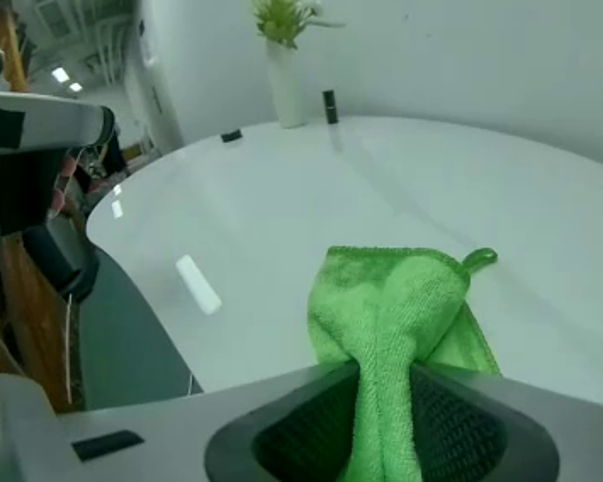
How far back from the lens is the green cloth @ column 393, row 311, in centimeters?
10.7 cm
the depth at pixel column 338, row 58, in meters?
0.582 m
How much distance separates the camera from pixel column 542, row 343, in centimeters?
8.7 cm
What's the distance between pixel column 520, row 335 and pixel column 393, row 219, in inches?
5.6 in
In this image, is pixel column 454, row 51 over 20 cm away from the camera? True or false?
true
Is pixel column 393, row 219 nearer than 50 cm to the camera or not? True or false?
true
